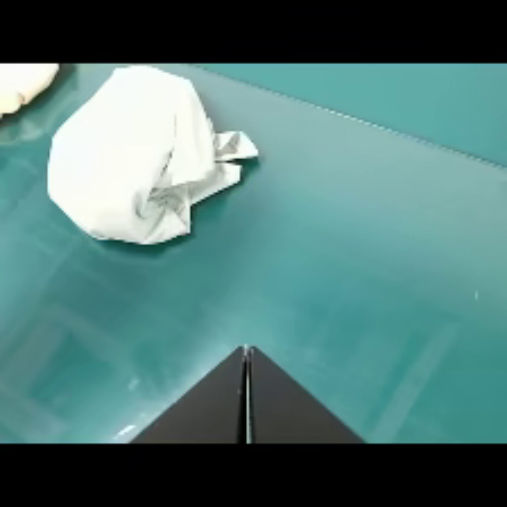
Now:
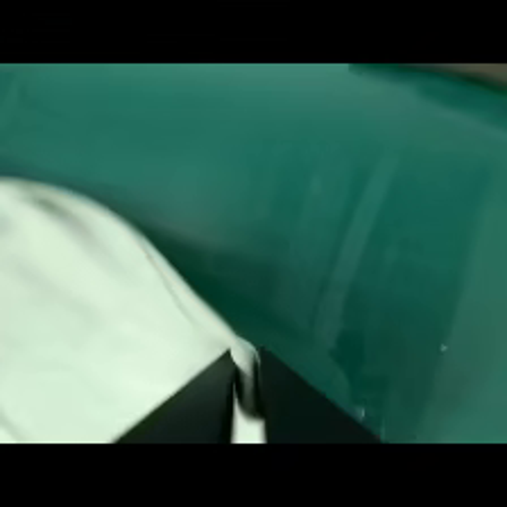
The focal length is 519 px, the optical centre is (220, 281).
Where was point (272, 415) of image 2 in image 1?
on the gripper
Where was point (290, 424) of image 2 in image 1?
on the gripper
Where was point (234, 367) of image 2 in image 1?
on the gripper
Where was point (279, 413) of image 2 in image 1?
on the gripper
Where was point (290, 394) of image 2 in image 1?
on the gripper
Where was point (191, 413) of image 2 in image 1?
on the gripper
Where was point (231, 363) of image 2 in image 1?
on the gripper
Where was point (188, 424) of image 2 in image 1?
on the gripper
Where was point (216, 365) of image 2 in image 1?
on the gripper
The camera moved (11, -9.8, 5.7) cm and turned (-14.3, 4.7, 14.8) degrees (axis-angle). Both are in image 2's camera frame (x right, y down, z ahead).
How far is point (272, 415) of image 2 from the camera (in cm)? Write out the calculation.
Same point in image 1: it moves with the camera, so can't triangulate
Estimated depth ≈ 11.8 cm
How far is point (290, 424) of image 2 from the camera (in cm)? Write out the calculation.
Same point in image 1: it moves with the camera, so can't triangulate
Estimated depth ≈ 11.2 cm
